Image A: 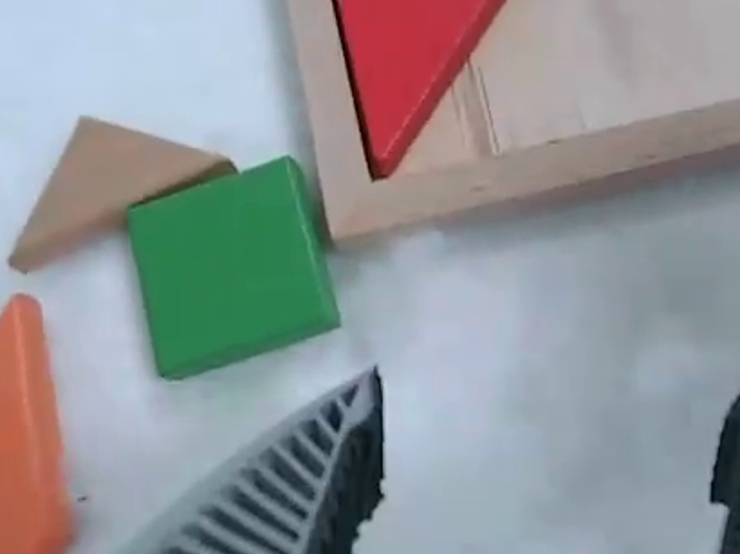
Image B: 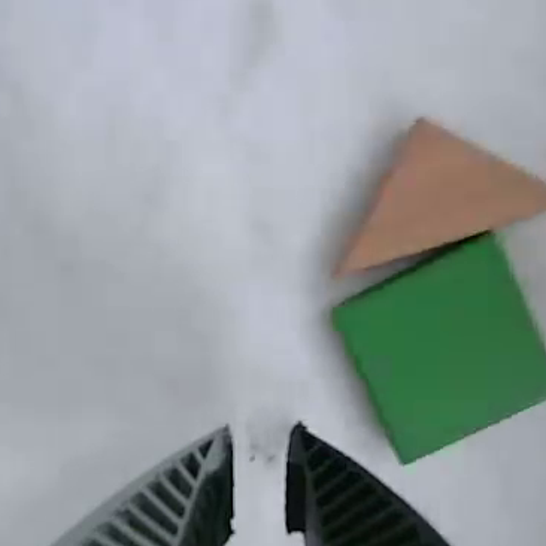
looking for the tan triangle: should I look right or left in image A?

Left.

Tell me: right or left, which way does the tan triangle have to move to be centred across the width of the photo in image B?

Left.

